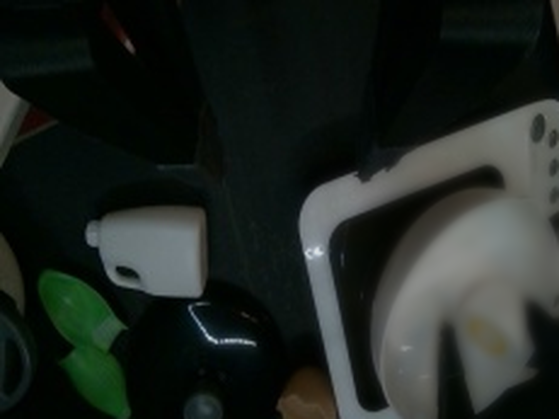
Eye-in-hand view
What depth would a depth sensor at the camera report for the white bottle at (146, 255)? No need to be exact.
10 inches
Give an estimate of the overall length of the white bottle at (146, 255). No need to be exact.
3 inches
